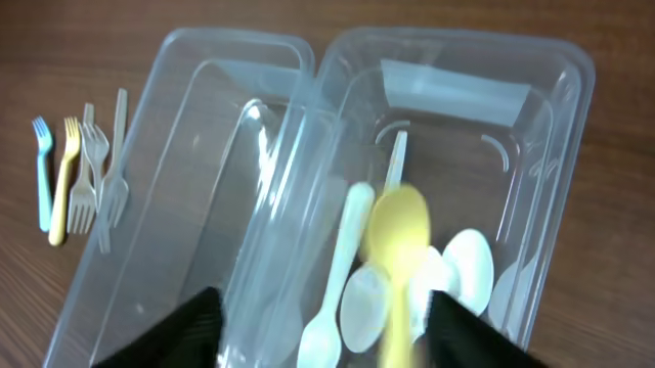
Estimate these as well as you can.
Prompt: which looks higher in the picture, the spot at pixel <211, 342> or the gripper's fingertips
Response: the gripper's fingertips

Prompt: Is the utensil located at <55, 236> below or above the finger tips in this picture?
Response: above

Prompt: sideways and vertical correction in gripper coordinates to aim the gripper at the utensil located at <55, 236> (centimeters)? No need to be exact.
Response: 32 to the left, then 15 down

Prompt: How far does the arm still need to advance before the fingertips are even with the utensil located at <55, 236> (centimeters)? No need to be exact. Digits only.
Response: 26

